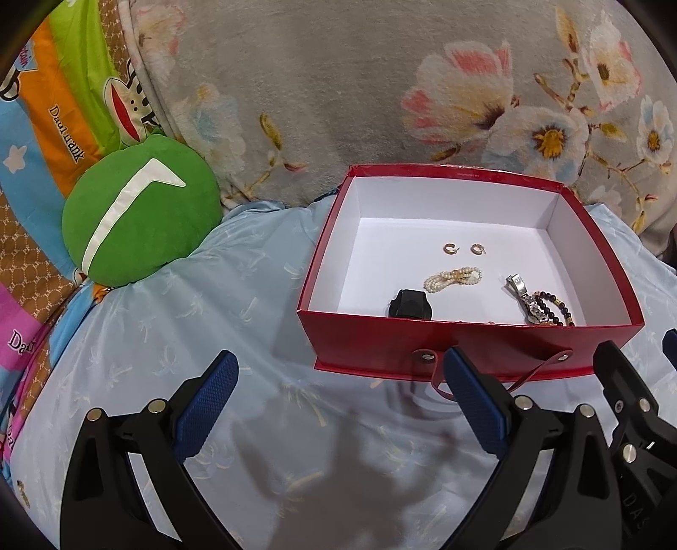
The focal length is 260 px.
Query: Report the depth value at the red box seen at (423, 343).
(A) 0.17 m (B) 0.12 m
Result: (A) 0.17 m
Query: How much further away from here is point (232, 125) than point (361, 271)?
(A) 0.11 m (B) 0.06 m (C) 0.20 m
Result: (B) 0.06 m
Query: In this picture, how far from the camera is the small black box seen at (409, 304)?
(A) 0.47 m (B) 0.24 m (C) 0.90 m
Result: (B) 0.24 m
Query: How far does the camera sit from the light blue bedsheet seen at (212, 322)?
(A) 0.19 m (B) 0.44 m (C) 0.29 m
Result: (C) 0.29 m
Query: I need to know if point (222, 340) is closer than 0.5 m to the camera.
(A) Yes (B) No
Result: (A) Yes
Query: camera to point (474, 245) longer than camera to the green round cushion seen at (140, 220)?
(A) Yes (B) No
Result: (B) No
